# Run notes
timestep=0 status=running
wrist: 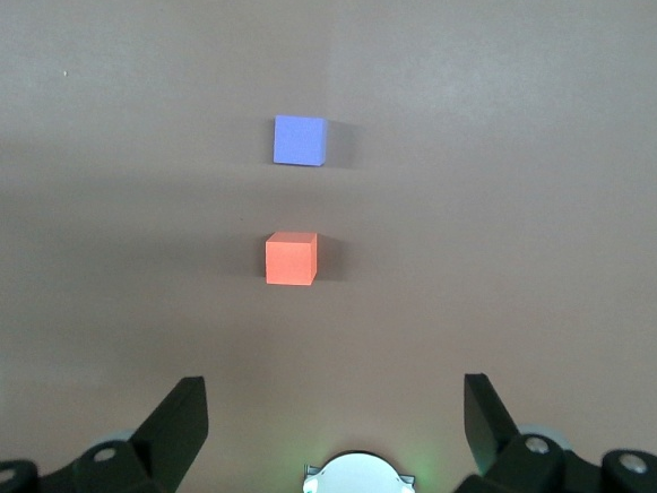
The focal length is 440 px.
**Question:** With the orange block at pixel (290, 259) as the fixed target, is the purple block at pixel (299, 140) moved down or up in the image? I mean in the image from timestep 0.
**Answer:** Down

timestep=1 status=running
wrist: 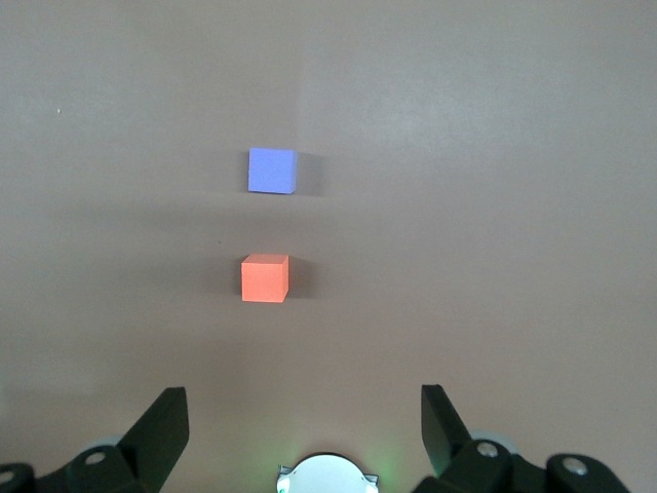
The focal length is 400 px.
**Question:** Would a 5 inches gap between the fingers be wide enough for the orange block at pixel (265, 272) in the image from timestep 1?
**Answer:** Yes

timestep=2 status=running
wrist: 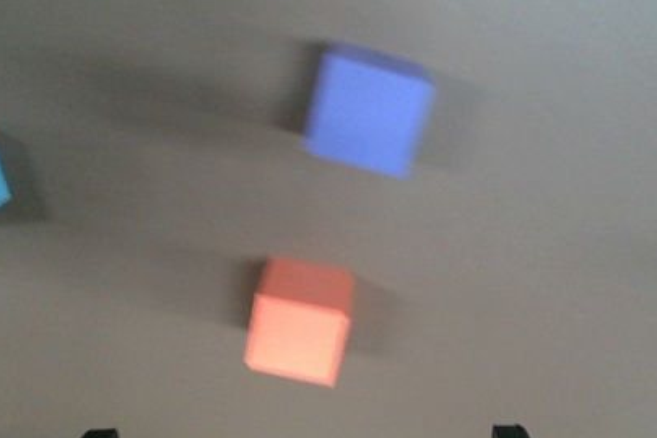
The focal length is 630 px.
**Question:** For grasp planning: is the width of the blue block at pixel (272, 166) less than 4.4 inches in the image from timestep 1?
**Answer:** Yes

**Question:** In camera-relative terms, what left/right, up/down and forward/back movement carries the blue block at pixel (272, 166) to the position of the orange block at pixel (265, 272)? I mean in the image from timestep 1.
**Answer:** Left 0.6 inches / down 5.9 inches / forward 1.3 inches

